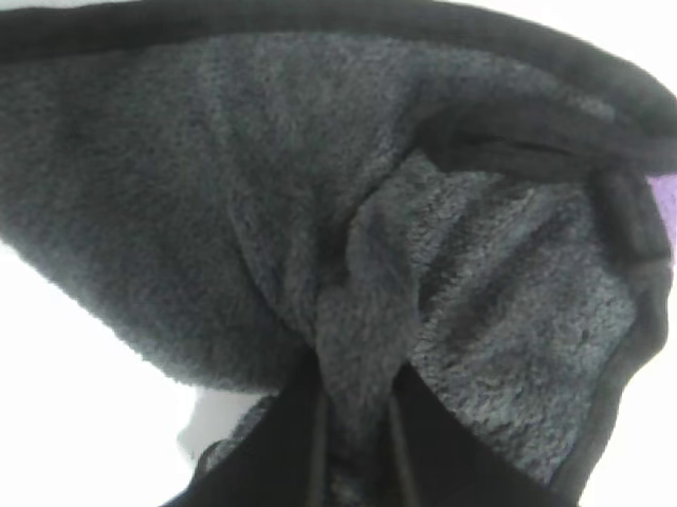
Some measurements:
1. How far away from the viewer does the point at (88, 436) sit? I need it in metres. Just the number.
0.128
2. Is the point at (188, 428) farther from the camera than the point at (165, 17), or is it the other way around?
point at (188, 428)
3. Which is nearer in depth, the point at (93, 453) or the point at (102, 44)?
point at (102, 44)
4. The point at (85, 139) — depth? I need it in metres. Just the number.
0.107
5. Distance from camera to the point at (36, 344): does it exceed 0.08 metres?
yes
